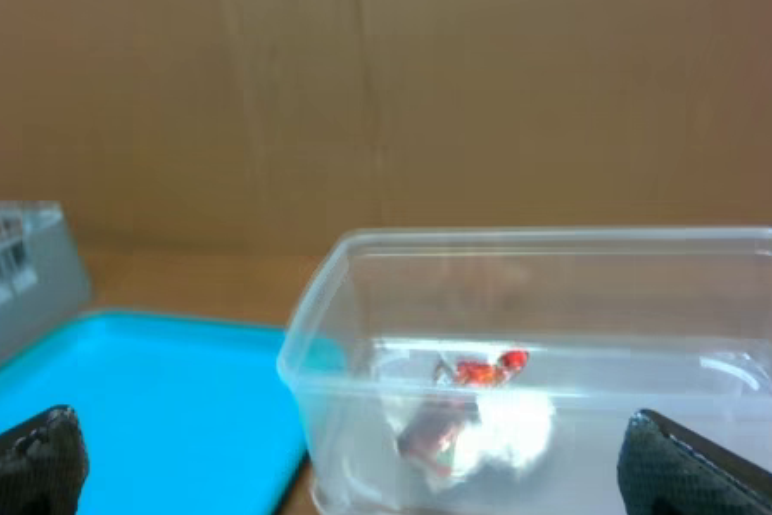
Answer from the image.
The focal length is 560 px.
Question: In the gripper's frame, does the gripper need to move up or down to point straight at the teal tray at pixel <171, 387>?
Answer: Down.

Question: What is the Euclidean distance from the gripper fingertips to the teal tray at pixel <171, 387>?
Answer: About 0.411 m.

